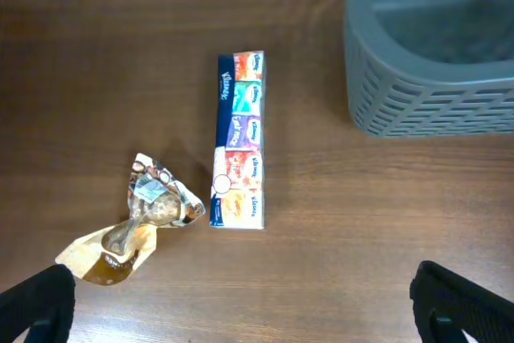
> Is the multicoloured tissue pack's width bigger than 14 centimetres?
nope
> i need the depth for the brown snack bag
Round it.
45 centimetres
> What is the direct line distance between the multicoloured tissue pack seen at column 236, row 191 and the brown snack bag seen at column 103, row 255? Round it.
22 centimetres
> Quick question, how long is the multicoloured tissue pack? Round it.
26 centimetres
